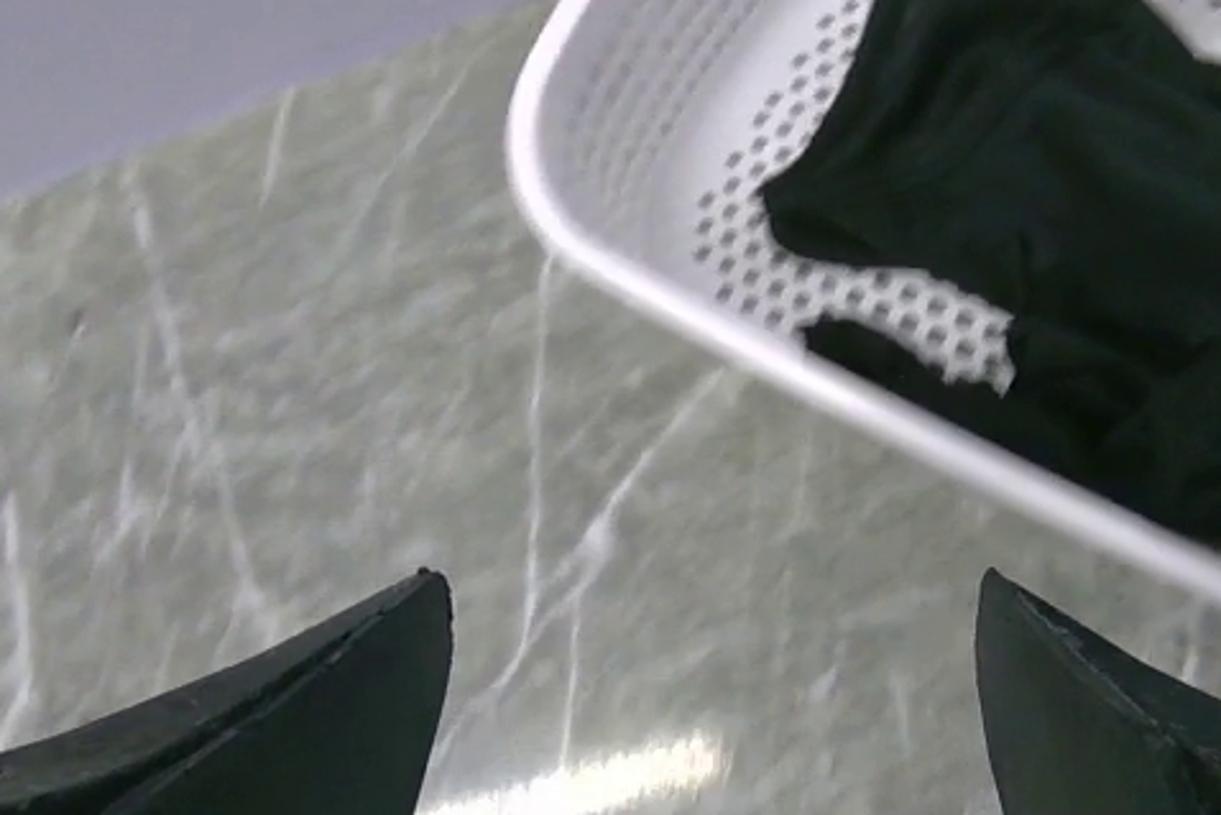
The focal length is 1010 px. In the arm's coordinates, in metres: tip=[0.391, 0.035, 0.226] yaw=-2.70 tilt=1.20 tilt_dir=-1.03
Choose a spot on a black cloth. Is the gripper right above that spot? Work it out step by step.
Black cloth: at (1196, 233)
Spot straight below the gripper: (877, 717)
Offset right in the picture ≈ 0.110 m
Offset up in the picture ≈ 0.137 m
Picture right, in the arm's axes = (cos(yaw), sin(yaw)) = (cos(-2.70), sin(-2.70)) = (-0.904, -0.427)
Picture up, in the arm's axes = (-sin(yaw), cos(yaw)) = (0.427, -0.904)
Move = offset right * picture right + offset up * picture up = 0.110 * (-0.904, -0.427) + 0.137 * (0.427, -0.904) = (-0.041, -0.171) m
Goal = tip + move = (0.391, 0.035) + (-0.041, -0.171) = (0.350, -0.136) m
Length of the move = sqrt((-0.041)^2 + (-0.171)^2) = 0.176 m
Lined up (within 0.02 m)? 0.176 >= 0.02, so no
